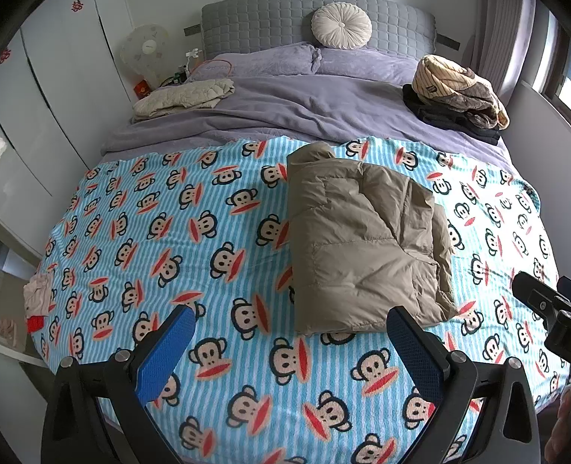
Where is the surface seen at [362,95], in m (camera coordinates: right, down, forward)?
(0.305, -0.551, 0.773)

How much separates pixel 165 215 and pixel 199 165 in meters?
0.18

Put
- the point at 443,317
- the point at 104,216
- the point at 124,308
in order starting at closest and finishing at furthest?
the point at 443,317 → the point at 124,308 → the point at 104,216

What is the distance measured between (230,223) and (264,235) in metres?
0.08

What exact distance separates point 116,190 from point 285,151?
560 millimetres

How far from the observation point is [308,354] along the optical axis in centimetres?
34.1

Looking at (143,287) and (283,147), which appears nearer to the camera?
(143,287)

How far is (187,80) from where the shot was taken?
44.90 inches

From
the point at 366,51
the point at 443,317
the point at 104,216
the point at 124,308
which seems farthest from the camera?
the point at 366,51

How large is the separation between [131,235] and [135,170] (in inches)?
11.21

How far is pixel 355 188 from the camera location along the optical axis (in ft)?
1.23

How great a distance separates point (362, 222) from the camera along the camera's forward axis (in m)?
0.34

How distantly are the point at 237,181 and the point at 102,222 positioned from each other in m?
0.45

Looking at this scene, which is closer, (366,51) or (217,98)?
(217,98)

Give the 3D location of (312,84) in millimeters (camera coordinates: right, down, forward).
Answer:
(112, -622, 825)

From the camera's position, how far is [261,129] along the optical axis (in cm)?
68.9

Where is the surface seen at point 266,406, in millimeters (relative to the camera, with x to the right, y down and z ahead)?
(-33, 281, 295)

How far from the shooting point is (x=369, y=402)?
11.12 inches

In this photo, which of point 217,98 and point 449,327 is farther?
point 217,98

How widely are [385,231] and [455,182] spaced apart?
0.41 metres

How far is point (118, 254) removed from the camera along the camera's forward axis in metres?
0.48

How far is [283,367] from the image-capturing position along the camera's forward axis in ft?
1.09

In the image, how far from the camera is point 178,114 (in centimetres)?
74.4
